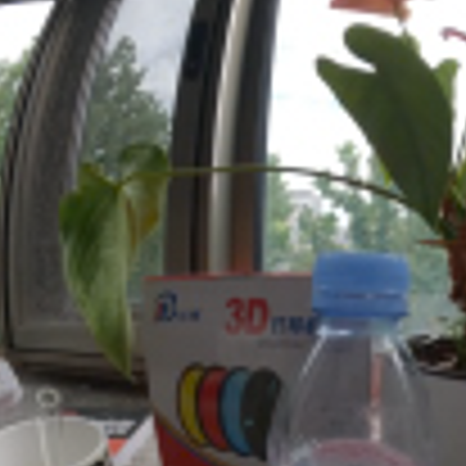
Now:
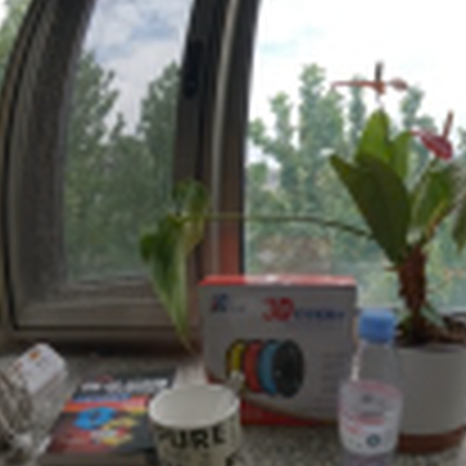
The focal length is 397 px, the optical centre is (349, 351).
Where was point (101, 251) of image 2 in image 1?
hidden
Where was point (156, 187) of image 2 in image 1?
hidden
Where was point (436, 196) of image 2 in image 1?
out of view
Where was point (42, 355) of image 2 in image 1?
out of view
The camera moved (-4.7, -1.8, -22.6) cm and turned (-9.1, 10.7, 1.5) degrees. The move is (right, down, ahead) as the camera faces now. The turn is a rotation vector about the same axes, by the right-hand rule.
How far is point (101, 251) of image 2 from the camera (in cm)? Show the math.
Match in image 1: hidden, so can't triangulate
Estimated depth ≈ 74.1 cm
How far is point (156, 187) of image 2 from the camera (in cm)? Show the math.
Match in image 1: hidden, so can't triangulate
Estimated depth ≈ 70.8 cm
